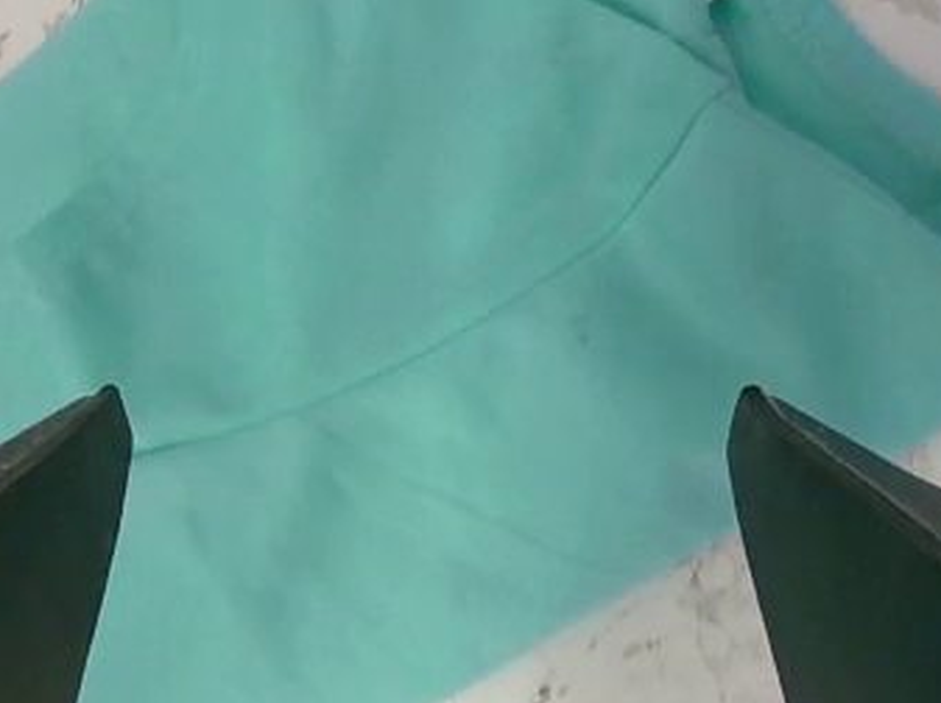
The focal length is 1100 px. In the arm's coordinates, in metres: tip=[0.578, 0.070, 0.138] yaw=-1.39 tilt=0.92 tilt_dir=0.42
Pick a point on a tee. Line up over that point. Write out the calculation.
Tee: at (392, 241)
Where the gripper would land: (580, 362)
Offset right in the image ≈ -0.047 m
Offset up in the image ≈ 0.030 m
Image right, in the arm's axes = (cos(yaw), sin(yaw)) = (cos(-1.39), sin(-1.39)) = (0.180, -0.984)
Image up, in the arm's axes = (-sin(yaw), cos(yaw)) = (0.984, 0.180)
Move = offset right · image right + offset up · image up = -0.047 · (0.180, -0.984) + 0.030 · (0.984, 0.180) = (0.021, 0.052) m
New position = tip + move = (0.578, 0.070) + (0.021, 0.052) = (0.599, 0.122) m
Distance to move = √(0.021² + 0.052²) = 0.056 m
Already lined up (within 0.02 m)? 0.056 ≥ 0.02, so no
